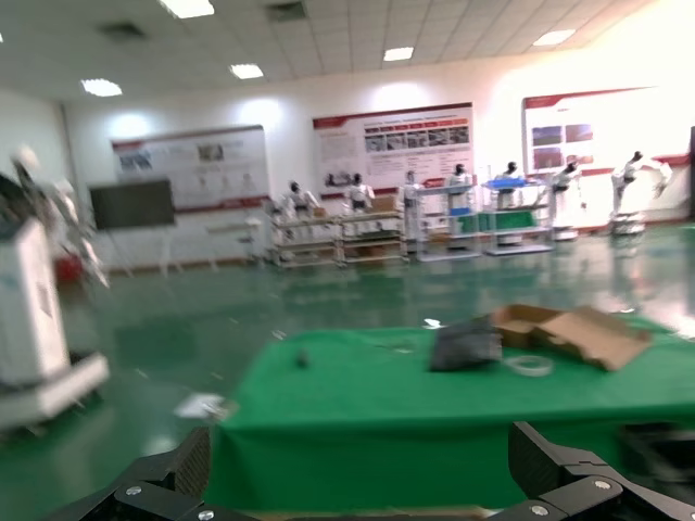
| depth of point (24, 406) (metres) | 2.27 |
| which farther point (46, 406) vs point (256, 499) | point (46, 406) |
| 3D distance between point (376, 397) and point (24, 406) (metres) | 2.27 |
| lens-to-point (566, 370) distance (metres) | 0.99 |
